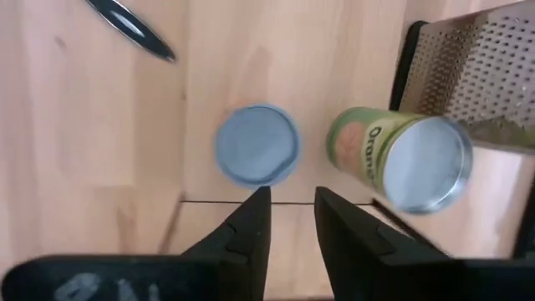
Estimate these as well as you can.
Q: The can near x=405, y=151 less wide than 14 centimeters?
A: Yes
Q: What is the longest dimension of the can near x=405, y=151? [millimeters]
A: ~113 millimeters
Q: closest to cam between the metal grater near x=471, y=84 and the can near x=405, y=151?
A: The can
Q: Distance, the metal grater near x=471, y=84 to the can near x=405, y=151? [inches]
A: ~4.7 inches
